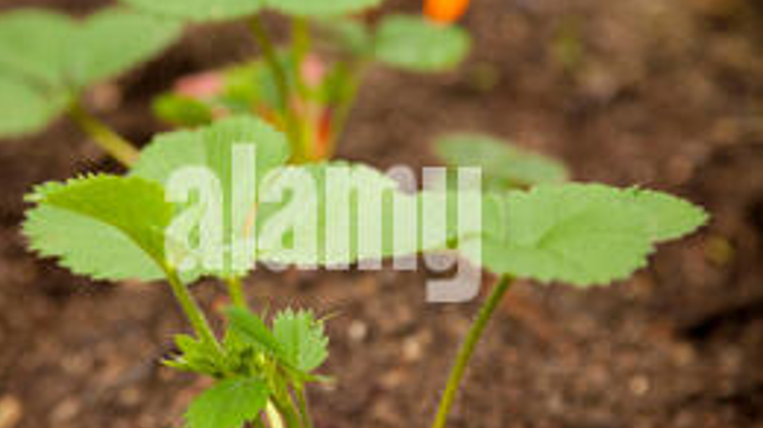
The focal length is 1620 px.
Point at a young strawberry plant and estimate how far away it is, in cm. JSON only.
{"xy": [289, 347], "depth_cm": 38.3}
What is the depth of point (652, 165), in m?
0.66
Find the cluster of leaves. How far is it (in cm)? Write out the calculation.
Pixel: (327, 230)
Opposite edges: (33, 206), (691, 230)
Span in the image = sqrt((691 - 33)^2 + (230 - 206)^2) = 658 px
True span ≈ 15.5 cm
Distance = focal length * true span / span in the image = 1620 * 15.5 / 658 = 38.2 cm
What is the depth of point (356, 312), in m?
0.57
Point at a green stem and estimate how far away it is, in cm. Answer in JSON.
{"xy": [444, 417], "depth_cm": 40.7}
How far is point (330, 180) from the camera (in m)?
0.39
